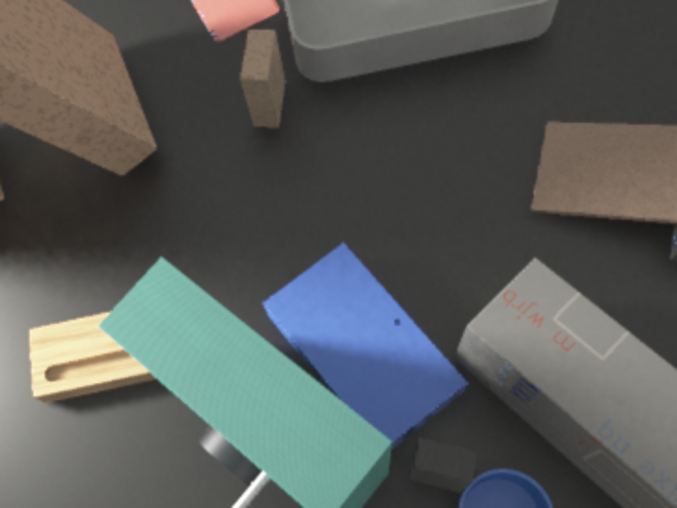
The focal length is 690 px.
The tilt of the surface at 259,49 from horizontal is 0°.
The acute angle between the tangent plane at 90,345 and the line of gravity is 89°.
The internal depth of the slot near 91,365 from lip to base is 0.6 cm.
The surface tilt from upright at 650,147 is 78°.
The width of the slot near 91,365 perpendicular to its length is 1.1 cm.
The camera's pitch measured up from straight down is 24°.
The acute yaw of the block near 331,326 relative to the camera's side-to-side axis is 52°.
